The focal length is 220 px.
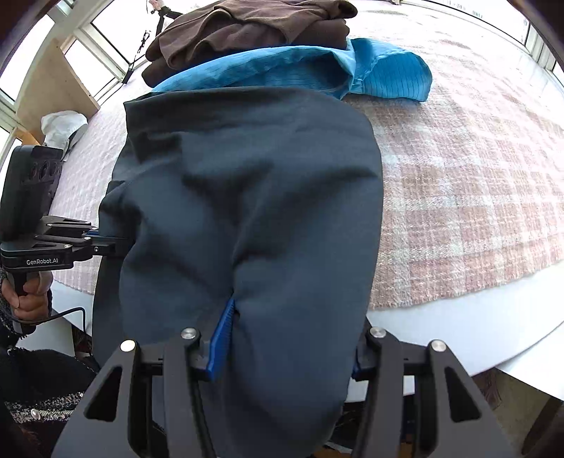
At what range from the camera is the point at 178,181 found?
13.6cm

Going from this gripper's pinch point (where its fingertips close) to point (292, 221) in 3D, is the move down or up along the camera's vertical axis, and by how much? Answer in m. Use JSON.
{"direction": "up", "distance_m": 0.044}

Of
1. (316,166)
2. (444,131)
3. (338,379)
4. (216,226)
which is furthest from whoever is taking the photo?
(444,131)

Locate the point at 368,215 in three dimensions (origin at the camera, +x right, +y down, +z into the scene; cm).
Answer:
(4.1, -1.0, 9.7)

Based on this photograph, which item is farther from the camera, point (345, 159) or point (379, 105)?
point (379, 105)

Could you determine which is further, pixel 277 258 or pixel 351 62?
pixel 351 62

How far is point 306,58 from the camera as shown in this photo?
0.141 meters

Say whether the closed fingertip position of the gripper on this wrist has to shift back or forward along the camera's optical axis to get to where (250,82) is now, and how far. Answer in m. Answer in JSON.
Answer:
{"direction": "forward", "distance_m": 0.034}

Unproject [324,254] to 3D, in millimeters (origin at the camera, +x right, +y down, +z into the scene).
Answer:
(19, 8, 96)

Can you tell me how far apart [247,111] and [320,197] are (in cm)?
8.6

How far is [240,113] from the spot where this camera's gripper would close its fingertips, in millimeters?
127

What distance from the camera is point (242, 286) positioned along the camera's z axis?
0.109 m

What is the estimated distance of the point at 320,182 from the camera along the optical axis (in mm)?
103

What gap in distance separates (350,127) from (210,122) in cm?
9.8

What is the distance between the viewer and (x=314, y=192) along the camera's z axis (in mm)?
104

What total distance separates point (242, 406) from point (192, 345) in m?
0.052

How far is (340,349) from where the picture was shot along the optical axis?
7.8 centimetres

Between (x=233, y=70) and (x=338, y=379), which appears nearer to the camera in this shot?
(x=338, y=379)

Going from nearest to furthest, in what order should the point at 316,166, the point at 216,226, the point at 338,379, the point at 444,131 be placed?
the point at 338,379
the point at 316,166
the point at 216,226
the point at 444,131

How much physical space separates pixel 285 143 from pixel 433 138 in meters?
0.173

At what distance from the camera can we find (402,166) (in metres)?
0.171

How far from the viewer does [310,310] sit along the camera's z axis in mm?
89

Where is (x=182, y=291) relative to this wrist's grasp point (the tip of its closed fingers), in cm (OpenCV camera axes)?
(-6.8, 0.0, 0.1)

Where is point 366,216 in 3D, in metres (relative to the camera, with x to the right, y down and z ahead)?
(0.039, -0.010, 0.097)

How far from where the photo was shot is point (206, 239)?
128 mm

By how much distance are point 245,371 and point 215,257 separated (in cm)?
6.9

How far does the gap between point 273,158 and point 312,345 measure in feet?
0.310
